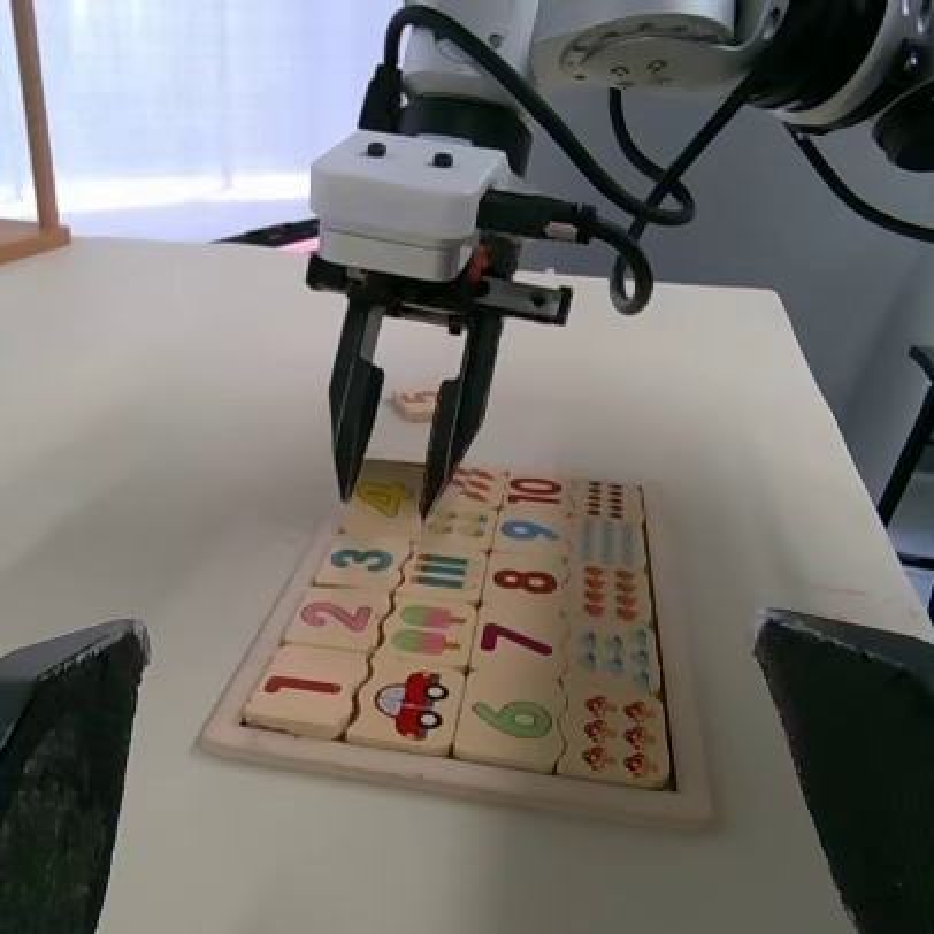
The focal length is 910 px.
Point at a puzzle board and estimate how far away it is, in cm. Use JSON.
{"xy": [493, 649], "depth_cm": 27.2}
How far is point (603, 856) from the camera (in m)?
0.210
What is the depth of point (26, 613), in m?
0.291
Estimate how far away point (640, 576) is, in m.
0.315
